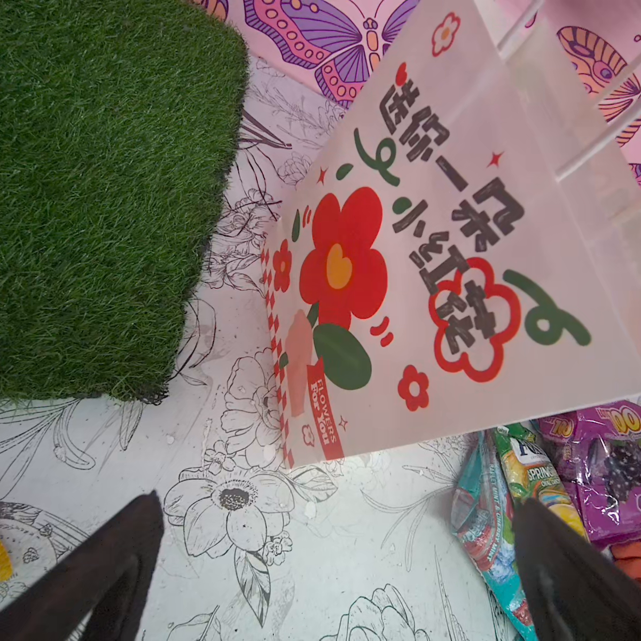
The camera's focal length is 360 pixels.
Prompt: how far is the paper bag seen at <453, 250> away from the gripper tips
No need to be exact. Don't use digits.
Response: One hundred twenty millimetres.

